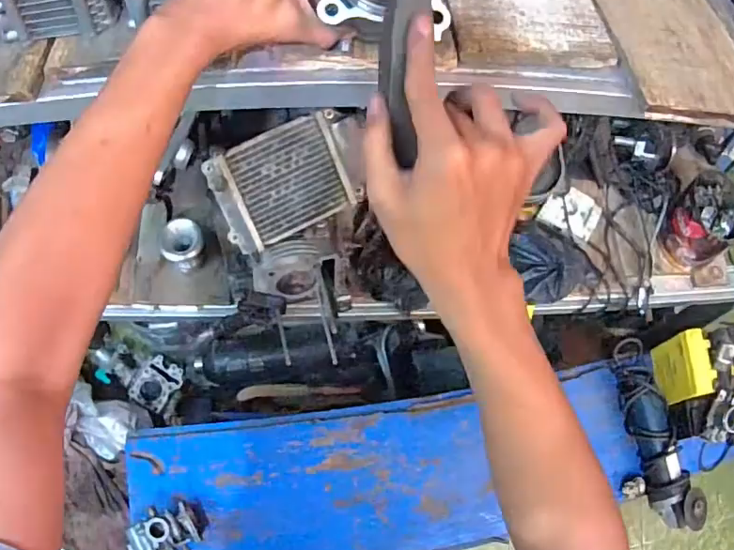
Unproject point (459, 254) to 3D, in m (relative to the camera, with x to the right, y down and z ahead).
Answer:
(0.052, -0.011, 0.320)

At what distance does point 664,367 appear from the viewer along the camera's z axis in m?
0.96

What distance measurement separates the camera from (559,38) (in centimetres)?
45.3

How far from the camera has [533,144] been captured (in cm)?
32.2

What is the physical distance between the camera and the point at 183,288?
0.95 metres

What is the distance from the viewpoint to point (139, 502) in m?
0.83

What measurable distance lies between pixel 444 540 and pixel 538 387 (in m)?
0.66

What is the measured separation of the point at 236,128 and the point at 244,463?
1.903ft

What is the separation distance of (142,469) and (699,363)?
3.075ft

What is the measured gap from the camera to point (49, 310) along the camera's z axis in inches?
10.47

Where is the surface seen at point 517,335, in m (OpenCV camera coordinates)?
(0.090, 0.036, 0.335)

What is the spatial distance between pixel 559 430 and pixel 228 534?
665mm

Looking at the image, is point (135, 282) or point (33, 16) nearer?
point (33, 16)

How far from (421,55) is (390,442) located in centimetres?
72.1

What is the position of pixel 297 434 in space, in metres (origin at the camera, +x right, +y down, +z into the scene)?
(-0.108, 0.256, 0.902)

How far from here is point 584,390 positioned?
0.97 metres

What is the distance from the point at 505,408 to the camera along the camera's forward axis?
0.34 m

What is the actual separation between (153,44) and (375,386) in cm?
104.5

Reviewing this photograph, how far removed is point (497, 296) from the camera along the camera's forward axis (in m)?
0.33

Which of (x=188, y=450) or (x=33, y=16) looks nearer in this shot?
(x=33, y=16)
